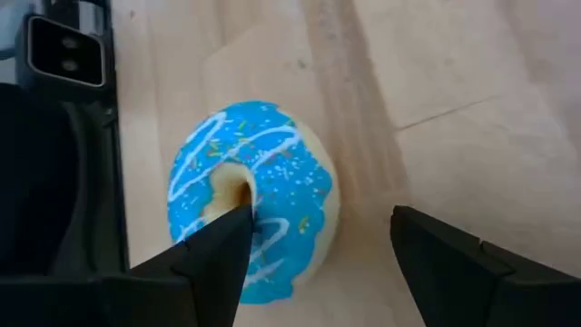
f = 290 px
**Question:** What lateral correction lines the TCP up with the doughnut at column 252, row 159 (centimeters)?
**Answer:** For the doughnut: 2.5 centimetres left.

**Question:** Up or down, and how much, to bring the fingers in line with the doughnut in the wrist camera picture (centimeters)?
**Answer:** Should be 2.0 centimetres up.

